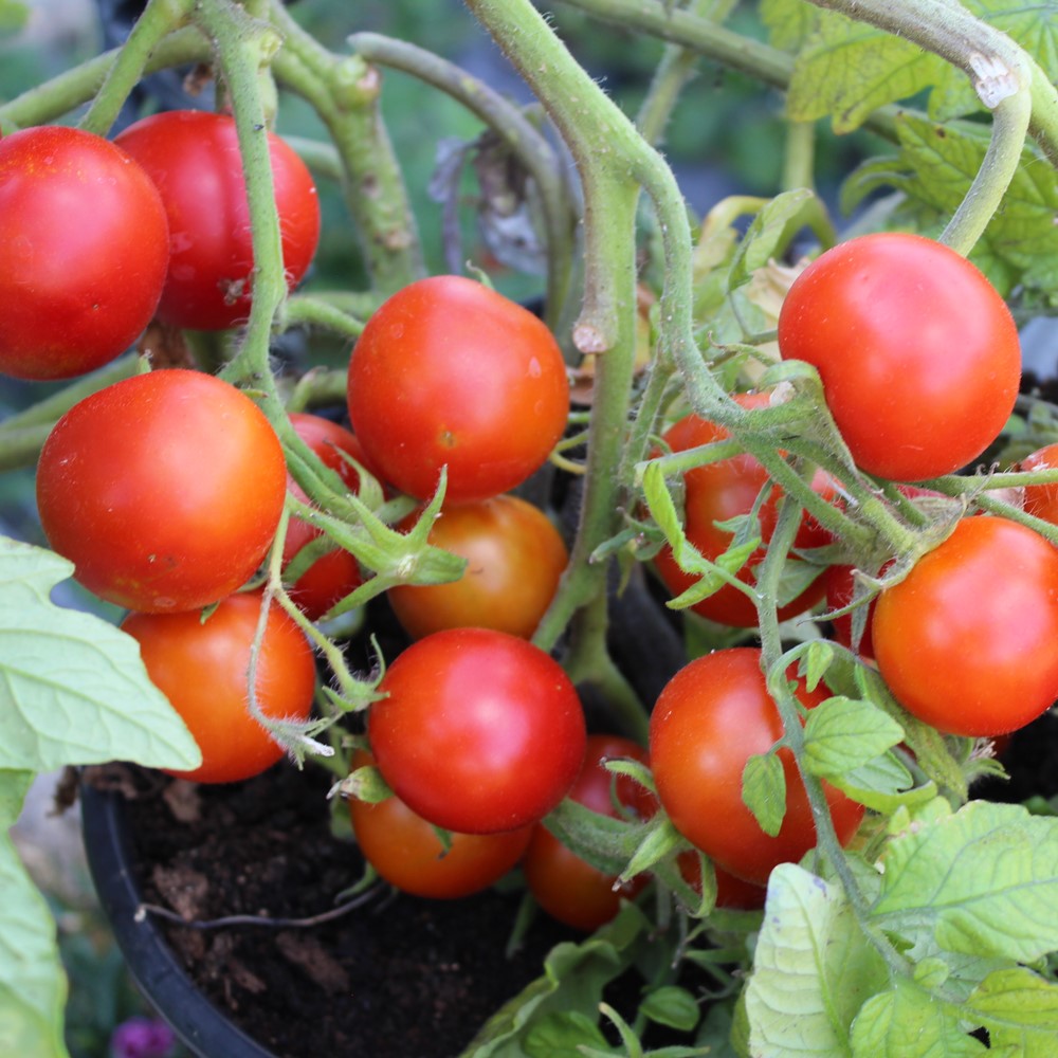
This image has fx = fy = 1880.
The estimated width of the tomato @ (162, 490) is 4 cm.
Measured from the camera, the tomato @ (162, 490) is 31 cm away.
